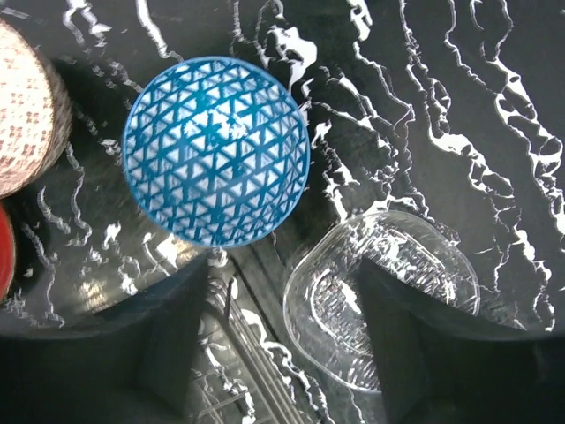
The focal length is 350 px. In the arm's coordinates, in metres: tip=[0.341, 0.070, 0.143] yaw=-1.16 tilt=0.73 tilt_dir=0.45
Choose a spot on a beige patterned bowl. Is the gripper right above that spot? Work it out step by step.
Beige patterned bowl: pixel (36, 117)
Where the gripper would land: (289, 216)
Gap right in the picture ≈ -0.151 m
Gap up in the picture ≈ 0.071 m
Picture right, in the arm's axes = (cos(yaw), sin(yaw)) = (cos(-1.16), sin(-1.16)) = (0.399, -0.917)
Picture up, in the arm's axes = (-sin(yaw), cos(yaw)) = (0.917, 0.399)
Move = gap right × picture right + gap up × picture up = -0.151 × (0.399, -0.917) + 0.071 × (0.917, 0.399) = (0.005, 0.167) m
Goal = tip + move = (0.341, 0.070) + (0.005, 0.167) = (0.346, 0.237) m
Length of the move = √(0.005² + 0.167²) = 0.167 m
Lined up (within 0.02 m)? 0.167 ≥ 0.02, so no
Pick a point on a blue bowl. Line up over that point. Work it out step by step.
Blue bowl: pixel (192, 187)
Where the gripper would land: (289, 216)
Gap right in the picture ≈ -0.061 m
Gap up in the picture ≈ 0.027 m
Picture right, in the arm's axes = (cos(yaw), sin(yaw)) = (cos(-1.16), sin(-1.16)) = (0.399, -0.917)
Picture up, in the arm's axes = (-sin(yaw), cos(yaw)) = (0.917, 0.399)
Move = gap right × picture right + gap up × picture up = -0.061 × (0.399, -0.917) + 0.027 × (0.917, 0.399) = (0.000, 0.067) m
Goal = tip + move = (0.341, 0.070) + (0.000, 0.067) = (0.341, 0.137) m
Length of the move = √(0.000² + 0.067²) = 0.067 m
Lined up already (within 0.02 m)? 0.067 ≥ 0.02, so no
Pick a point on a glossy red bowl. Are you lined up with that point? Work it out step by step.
Glossy red bowl: pixel (6, 233)
Where the gripper would land: (289, 216)
Gap right in the picture ≈ -0.219 m
Gap up in the picture ≈ -0.009 m
Picture right, in the arm's axes = (cos(yaw), sin(yaw)) = (cos(-1.16), sin(-1.16)) = (0.399, -0.917)
Picture up, in the arm's axes = (-sin(yaw), cos(yaw)) = (0.917, 0.399)
Move = gap right × picture right + gap up × picture up = -0.219 × (0.399, -0.917) + (-0.009) × (0.917, 0.399) = (-0.096, 0.197) m
Goal = tip + move = (0.341, 0.070) + (-0.096, 0.197) = (0.245, 0.267) m
Length of the move = √((-0.096)² + 0.197²) = 0.219 m
Lined up (within 0.02 m)? 0.219 ≥ 0.02, so no
